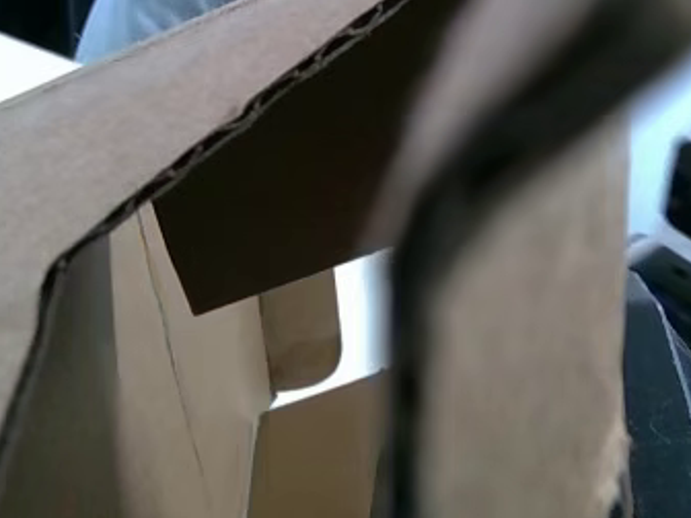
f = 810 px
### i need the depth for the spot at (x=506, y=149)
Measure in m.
0.088m

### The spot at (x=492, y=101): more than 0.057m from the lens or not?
yes

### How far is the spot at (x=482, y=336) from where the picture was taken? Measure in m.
0.082m

